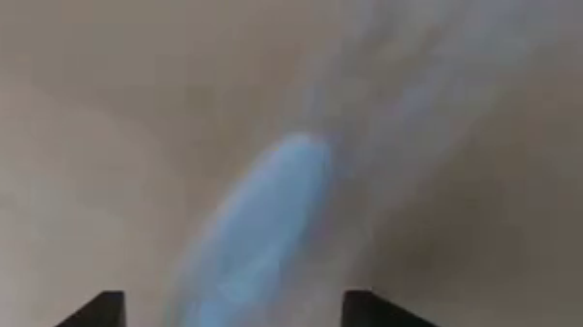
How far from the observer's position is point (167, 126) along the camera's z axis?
11.3 centimetres

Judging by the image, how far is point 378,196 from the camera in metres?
0.11

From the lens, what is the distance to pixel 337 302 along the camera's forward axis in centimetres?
11.4

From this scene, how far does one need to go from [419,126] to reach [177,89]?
0.04m

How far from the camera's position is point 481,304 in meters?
0.11

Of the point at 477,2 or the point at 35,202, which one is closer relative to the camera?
the point at 477,2

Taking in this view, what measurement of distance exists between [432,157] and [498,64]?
0.02 meters

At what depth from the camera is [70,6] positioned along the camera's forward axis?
11.2 centimetres

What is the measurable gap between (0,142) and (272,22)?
60mm

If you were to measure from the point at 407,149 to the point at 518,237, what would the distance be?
0.02 metres

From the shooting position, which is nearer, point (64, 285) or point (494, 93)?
point (494, 93)

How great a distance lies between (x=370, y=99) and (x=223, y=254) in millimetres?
38

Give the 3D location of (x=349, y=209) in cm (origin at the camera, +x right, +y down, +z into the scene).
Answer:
(0.9, 0.8, 11.0)

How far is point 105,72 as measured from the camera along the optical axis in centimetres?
11.3

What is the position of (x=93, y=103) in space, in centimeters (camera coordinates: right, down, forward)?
(-3.7, -1.1, 11.5)

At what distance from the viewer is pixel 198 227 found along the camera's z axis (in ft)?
0.38

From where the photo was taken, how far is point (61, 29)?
0.11 metres

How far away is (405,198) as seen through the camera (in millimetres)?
108

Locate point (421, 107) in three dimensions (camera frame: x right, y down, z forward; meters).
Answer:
(0.020, -0.009, 0.105)

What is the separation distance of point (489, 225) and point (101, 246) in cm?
7.0
